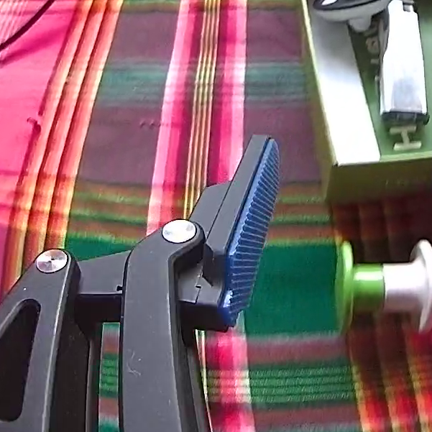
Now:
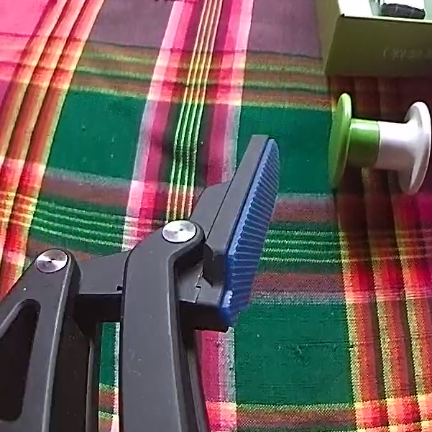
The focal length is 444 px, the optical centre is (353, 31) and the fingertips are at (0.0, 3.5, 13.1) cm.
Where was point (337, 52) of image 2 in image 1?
[336, 187]
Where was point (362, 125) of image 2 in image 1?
[366, 273]
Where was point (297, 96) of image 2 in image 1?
[297, 231]
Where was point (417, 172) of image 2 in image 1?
[426, 317]
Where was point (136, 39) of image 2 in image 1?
[127, 175]
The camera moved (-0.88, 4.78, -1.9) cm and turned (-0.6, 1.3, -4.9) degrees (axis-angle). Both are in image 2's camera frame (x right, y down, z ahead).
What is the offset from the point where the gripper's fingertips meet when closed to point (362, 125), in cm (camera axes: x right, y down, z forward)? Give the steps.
Same point in image 1: (366, 273)
Lens distortion: too large to triangulate
Estimated depth ≈ 15.0 cm
Right of the camera = (x - centre x) × depth / focal length = (362 - 353) × 15.0 / 444 = 0.3 cm
Down from the camera = (y - centre y) × depth / focal length = (125 - 31) × 15.0 / 444 = 3.2 cm
Offset = (right, down, depth) - fingertips = (0.3, 3.2, 15.0) - (0.0, 3.5, 13.1) = (0.3, -0.3, 1.9) cm
Between the fingers? no
